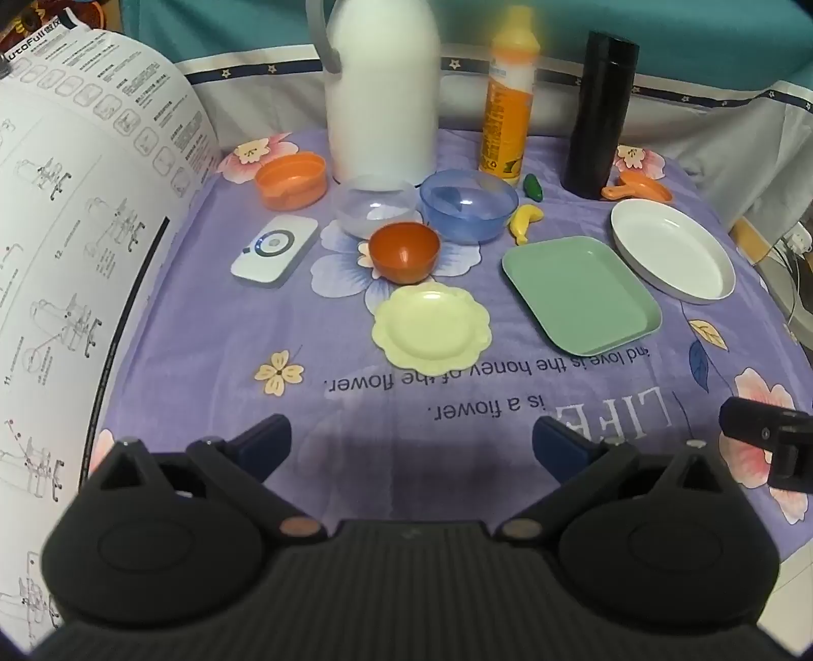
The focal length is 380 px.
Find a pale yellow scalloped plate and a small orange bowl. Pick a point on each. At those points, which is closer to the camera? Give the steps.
Pale yellow scalloped plate: pixel (430, 328), depth ≈ 30.9 cm
Small orange bowl: pixel (404, 252), depth ≈ 35.0 cm
Comparison: 30.9 < 35.0
Answer: pale yellow scalloped plate
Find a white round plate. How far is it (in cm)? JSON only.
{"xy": [671, 250], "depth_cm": 38.4}
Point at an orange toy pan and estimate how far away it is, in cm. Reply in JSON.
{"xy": [641, 189], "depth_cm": 45.8}
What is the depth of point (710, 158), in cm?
50.0
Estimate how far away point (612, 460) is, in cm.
8.1
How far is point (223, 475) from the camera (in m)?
0.07
